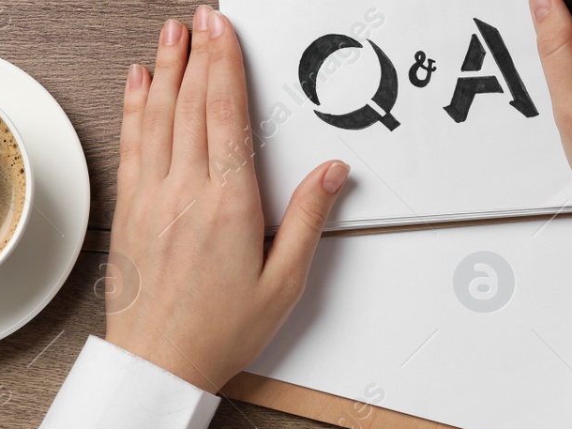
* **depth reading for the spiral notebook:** 22 inches.
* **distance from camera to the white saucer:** 21 inches.
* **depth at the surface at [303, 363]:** 22 inches.
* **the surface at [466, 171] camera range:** 22 inches.
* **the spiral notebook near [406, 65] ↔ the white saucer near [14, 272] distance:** 8 inches.
